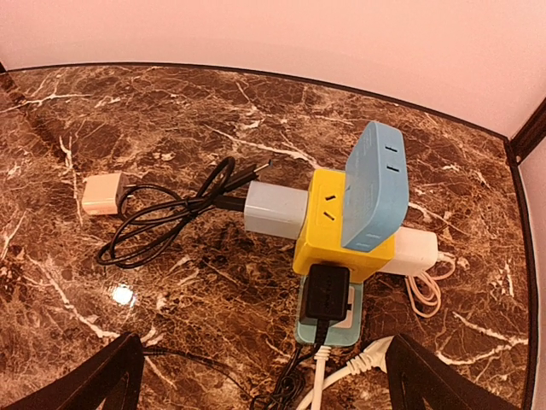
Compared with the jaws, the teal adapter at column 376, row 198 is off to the right.
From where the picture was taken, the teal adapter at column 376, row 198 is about 12.6 centimetres away.
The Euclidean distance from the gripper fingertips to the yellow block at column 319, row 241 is 9.1 centimetres.
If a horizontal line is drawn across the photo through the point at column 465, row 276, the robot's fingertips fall below it.
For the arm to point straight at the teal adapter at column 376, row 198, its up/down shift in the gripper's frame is 3.6 centimetres up.
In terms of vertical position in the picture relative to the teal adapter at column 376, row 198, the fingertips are further down.
